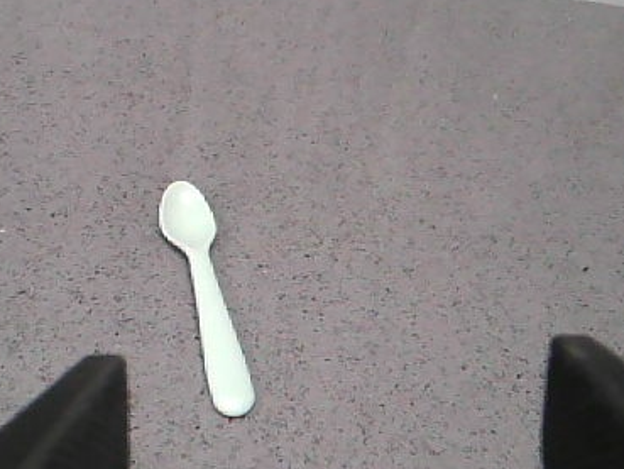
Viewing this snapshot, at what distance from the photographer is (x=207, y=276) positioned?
18.70 inches

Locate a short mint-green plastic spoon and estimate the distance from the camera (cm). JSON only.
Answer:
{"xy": [203, 295], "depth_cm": 46.5}

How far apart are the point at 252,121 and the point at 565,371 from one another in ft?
1.66

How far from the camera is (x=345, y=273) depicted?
515mm

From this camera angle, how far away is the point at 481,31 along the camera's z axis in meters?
0.78

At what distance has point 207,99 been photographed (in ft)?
2.00

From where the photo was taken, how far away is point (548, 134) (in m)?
0.68

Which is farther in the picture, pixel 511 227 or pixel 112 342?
pixel 511 227

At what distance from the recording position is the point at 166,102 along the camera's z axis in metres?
0.59

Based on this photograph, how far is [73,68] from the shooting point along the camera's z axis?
59.7cm

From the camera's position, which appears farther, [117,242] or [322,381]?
[117,242]

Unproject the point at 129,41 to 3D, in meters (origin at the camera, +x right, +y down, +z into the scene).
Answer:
(-0.139, -0.147, 0.637)

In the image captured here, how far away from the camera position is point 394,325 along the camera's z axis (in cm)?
49.5

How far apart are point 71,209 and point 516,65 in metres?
0.43

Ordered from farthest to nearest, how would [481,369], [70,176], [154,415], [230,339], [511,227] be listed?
[511,227] → [70,176] → [481,369] → [230,339] → [154,415]

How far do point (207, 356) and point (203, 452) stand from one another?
5.1 cm

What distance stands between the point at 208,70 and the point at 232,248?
0.605 feet

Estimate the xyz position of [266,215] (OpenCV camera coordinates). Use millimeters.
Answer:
(-29, -12, 535)
